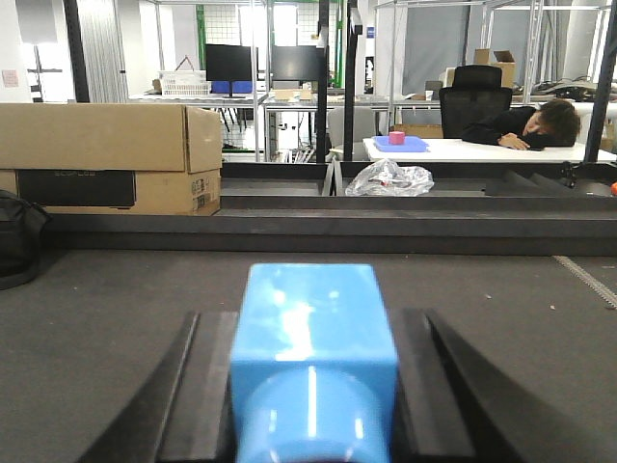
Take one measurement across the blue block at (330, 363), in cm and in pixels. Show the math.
True span ≈ 2.8 cm
Edge pixels: (230, 363), (398, 363)
Span in the image = 398 − 230 = 168 px
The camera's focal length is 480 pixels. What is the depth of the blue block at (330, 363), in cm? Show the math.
Depth = focal length × true span ÷ span in the image = 480 × 2.8 ÷ 168 = 8.0 cm
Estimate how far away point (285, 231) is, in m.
0.938
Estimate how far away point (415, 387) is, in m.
0.084
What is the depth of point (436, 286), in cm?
80.3
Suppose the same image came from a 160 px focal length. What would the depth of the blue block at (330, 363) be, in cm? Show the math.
Depth = focal length × true span ÷ span in the image = 160 × 2.8 ÷ 168 = 2.7 cm
